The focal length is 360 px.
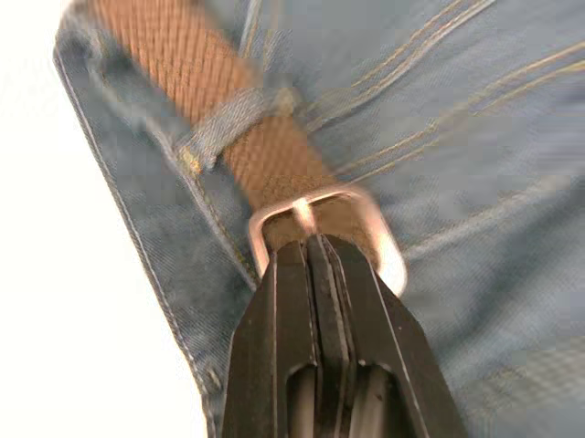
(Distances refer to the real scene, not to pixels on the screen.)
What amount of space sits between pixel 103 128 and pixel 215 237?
0.241 feet

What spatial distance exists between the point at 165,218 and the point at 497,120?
13.0cm

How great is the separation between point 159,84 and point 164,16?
0.096 feet

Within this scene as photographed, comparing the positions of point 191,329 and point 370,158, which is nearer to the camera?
point 191,329

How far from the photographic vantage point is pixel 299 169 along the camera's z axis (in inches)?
4.68

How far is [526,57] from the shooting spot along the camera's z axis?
0.456 feet

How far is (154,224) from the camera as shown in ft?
0.438

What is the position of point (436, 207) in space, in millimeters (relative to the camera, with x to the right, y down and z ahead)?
(51, -3, 128)

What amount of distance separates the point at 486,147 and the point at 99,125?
155 millimetres

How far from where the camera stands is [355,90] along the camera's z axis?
15.0 centimetres

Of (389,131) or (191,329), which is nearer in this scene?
(191,329)

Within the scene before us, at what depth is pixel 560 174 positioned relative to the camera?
0.125 meters

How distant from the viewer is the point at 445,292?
12.0 centimetres

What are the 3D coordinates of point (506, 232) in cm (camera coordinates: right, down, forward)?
(7.3, 0.6, 12.2)

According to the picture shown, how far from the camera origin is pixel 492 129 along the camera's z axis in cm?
13.5

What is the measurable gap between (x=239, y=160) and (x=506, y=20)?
12.2 cm

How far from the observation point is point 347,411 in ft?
0.202

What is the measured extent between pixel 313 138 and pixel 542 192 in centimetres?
8.5

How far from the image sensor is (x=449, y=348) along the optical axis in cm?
11.4

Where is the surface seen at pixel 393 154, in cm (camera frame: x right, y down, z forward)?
(3.9, -2.4, 14.0)
